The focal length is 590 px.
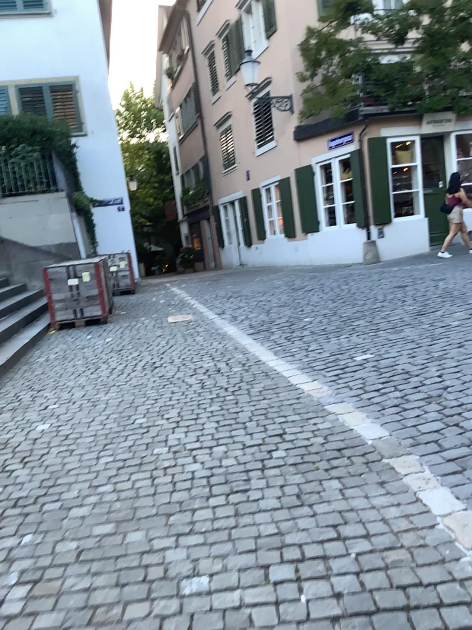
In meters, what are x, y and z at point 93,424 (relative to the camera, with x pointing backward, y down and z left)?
(-4.06, 0.75, 0.98)

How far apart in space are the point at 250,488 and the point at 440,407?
4.52 ft

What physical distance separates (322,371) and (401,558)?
2.68 metres

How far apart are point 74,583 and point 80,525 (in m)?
0.46

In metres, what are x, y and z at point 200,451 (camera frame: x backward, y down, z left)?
(-3.37, 0.79, 0.21)

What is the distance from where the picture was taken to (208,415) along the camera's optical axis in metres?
4.01

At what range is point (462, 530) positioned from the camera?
225 cm

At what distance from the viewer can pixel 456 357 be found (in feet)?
14.4

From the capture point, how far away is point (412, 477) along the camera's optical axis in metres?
2.77

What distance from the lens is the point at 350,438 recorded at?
3350 millimetres

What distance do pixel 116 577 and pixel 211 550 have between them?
374mm

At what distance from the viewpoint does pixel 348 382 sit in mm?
4380

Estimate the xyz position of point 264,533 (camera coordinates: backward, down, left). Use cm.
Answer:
(-241, 90, -12)

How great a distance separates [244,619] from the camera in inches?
74.2

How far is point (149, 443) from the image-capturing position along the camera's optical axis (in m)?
3.59

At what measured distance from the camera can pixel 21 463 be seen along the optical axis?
344cm
